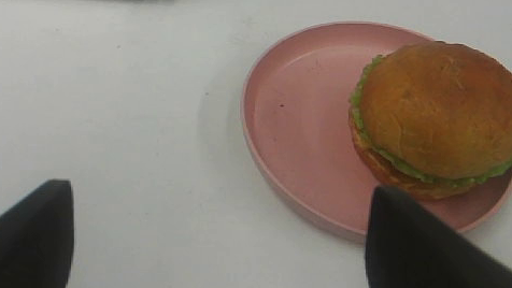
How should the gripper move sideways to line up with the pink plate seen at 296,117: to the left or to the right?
Right.
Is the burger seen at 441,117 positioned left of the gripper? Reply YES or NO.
NO.
